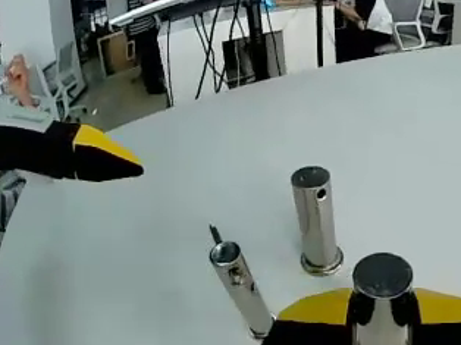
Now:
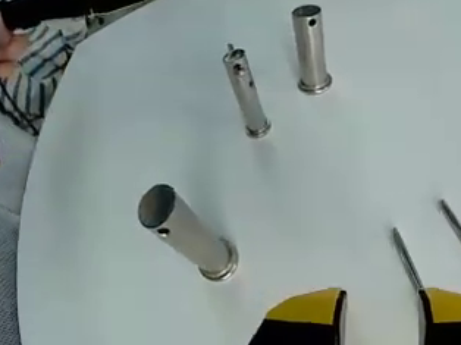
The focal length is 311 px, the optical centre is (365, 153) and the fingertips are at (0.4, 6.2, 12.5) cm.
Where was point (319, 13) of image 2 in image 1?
[328, 180]
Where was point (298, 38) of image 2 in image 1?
[301, 210]
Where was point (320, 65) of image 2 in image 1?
[330, 238]
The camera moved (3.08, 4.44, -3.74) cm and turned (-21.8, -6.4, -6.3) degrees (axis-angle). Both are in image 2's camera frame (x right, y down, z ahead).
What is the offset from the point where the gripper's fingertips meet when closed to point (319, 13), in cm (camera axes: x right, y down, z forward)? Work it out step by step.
Match in image 1: (328, 180)
Lens distortion: too large to triangulate
Depth: about 18.5 cm
Right of the camera: about -3.0 cm
Down from the camera: about -9.0 cm
Offset = (right, down, depth) - fingertips = (-3.0, -9.0, 18.5) - (0.4, 6.2, 12.5) = (-3.4, -15.2, 6.0) cm
If I closed now, would that point be between the fingertips? no
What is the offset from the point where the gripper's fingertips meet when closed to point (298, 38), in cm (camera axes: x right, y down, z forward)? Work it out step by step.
Match in image 1: (301, 210)
Lens distortion: too large to triangulate
Depth: about 19.8 cm
Right of the camera: about -4.6 cm
Down from the camera: about -7.8 cm
Offset = (right, down, depth) - fingertips = (-4.6, -7.8, 19.8) - (0.4, 6.2, 12.5) = (-5.0, -14.0, 7.3) cm
If I closed now, would that point be between the fingertips? no
